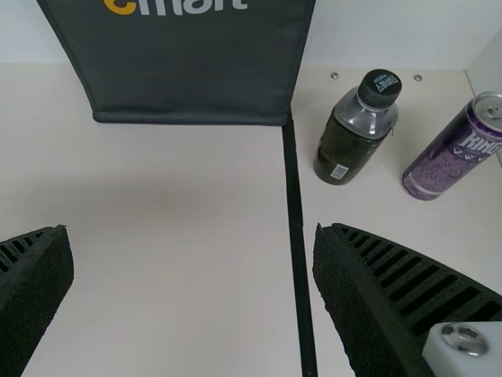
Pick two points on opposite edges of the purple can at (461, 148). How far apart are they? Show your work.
Physical size ≈ 5.7 cm
Edges: (442, 129), (478, 165)
Size in pixels = √((478 − 442)² + (165 − 129)²) = 51 px
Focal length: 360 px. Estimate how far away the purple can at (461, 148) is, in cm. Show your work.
Depth = focal length × physical size ÷ size in pixels = 360 × 5.7 ÷ 51 = 40.2 cm
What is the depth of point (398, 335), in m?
0.068
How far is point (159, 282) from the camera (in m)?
0.437
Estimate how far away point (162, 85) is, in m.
0.481
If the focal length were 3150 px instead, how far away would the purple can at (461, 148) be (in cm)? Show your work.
Depth = focal length × physical size ÷ size in pixels = 3150 × 5.7 ÷ 51 = 352.1 cm
